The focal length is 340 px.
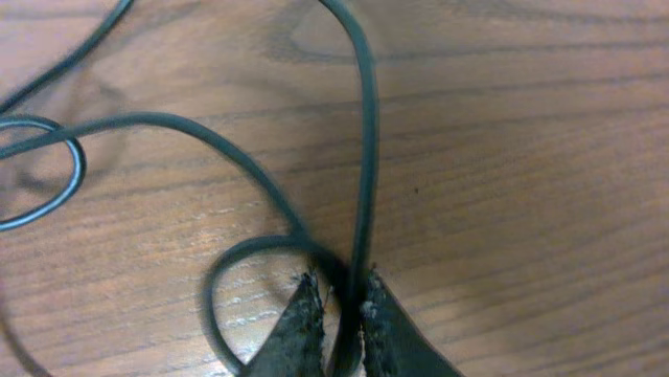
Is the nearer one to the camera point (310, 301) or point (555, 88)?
point (310, 301)

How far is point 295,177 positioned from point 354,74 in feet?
0.189

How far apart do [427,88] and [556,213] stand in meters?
0.082

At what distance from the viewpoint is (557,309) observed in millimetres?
146

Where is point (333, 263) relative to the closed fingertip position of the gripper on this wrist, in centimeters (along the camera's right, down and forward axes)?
(0.1, -0.1, 5.6)

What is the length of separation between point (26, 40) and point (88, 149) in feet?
0.221

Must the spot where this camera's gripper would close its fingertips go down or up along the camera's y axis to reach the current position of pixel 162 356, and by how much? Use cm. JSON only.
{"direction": "down", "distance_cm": 3.8}

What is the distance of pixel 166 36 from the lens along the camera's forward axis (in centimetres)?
16.8

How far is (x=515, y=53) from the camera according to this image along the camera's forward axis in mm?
164

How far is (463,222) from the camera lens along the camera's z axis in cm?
15.2

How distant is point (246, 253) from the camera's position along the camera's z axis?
15.1 centimetres

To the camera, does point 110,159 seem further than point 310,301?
Yes

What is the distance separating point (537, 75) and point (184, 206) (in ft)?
0.586

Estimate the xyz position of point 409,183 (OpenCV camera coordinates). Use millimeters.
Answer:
(36, -1, 155)

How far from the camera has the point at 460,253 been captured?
0.150 m

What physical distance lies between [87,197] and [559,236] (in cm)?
21.7

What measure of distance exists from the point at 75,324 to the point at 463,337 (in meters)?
0.169

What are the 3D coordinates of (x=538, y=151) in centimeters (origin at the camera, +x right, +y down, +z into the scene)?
(9.7, -1.7, 15.7)

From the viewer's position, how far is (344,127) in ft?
0.524

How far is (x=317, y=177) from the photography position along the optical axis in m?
0.156

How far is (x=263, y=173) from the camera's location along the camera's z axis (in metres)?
0.157

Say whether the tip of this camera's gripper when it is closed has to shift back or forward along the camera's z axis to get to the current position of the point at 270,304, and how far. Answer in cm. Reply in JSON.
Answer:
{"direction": "forward", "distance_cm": 5.3}

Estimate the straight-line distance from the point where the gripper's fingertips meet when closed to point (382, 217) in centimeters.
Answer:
6.6

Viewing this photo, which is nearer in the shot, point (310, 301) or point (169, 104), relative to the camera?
point (310, 301)

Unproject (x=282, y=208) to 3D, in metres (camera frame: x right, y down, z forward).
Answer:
(-0.022, 0.010, 0.154)
